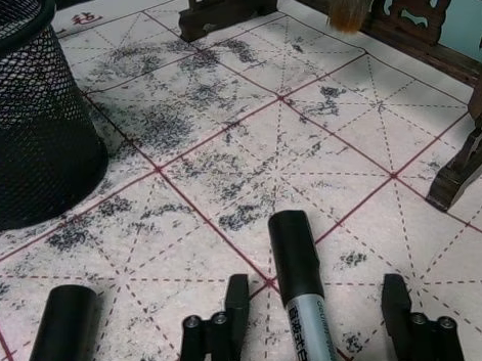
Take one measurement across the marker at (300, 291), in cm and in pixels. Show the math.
Physical span ≈ 1.9 cm
Opposite edges: (281, 295), (323, 287)
Span in the image = √((323 - 281)² + (295 - 287)²) = 43 px
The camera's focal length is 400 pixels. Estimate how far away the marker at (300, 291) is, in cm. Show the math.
Distance = focal length × physical span / span in the image = 400 × 1.9 / 43 = 17.7 cm
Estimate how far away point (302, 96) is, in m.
0.301
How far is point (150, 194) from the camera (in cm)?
23.2
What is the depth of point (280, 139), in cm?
26.7
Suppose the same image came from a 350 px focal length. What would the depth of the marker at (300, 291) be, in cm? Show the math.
Distance = focal length × physical span / span in the image = 350 × 1.9 / 43 = 15.5 cm
